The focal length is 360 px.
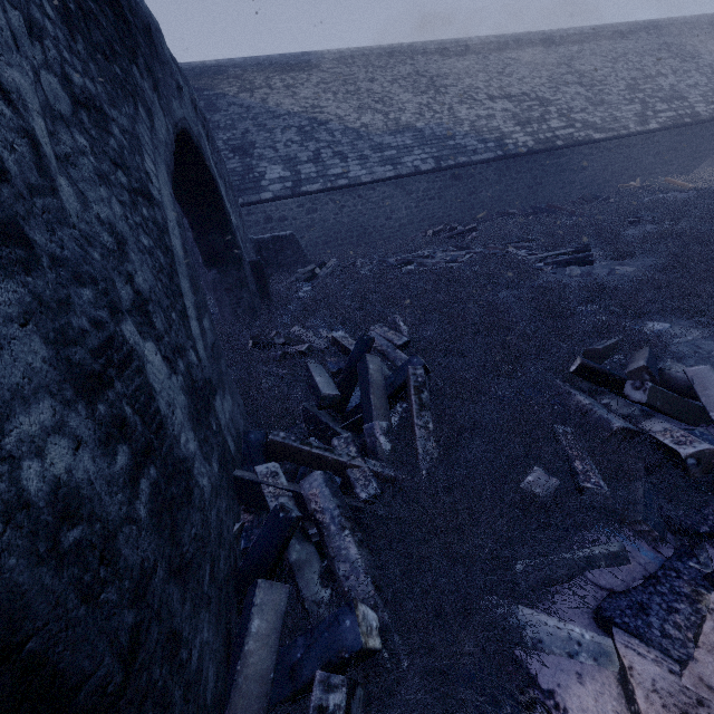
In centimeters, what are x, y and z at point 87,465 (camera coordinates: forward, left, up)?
(113, 85, -34)

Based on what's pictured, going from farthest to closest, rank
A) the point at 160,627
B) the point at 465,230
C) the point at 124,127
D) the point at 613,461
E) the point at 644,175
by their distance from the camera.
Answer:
the point at 644,175 > the point at 465,230 > the point at 613,461 > the point at 124,127 > the point at 160,627

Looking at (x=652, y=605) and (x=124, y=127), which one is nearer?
(x=652, y=605)

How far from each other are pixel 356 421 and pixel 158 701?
2.87 m

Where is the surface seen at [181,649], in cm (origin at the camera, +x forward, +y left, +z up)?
(139, 69, -114)

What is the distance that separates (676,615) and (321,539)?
204cm

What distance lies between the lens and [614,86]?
62.4 ft

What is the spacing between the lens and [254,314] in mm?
8047

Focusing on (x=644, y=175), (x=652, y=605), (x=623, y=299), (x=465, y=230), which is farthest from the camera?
(x=644, y=175)

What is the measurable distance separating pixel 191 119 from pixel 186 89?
69 cm

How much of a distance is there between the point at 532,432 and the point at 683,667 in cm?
172

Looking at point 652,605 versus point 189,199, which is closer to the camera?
point 652,605

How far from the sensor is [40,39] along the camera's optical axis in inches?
65.0

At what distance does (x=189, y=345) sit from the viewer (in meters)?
2.62

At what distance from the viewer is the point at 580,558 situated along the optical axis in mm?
2039

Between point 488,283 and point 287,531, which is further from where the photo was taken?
point 488,283

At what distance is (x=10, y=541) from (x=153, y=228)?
7.50 feet

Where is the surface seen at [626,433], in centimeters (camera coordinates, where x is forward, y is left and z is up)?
(278, -209, -59)

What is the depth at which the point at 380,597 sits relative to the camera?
213 centimetres

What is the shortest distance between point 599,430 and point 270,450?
275 centimetres

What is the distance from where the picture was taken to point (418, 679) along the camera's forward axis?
1825 mm

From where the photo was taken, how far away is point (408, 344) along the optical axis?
210 inches

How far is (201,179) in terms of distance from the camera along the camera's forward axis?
6152 mm
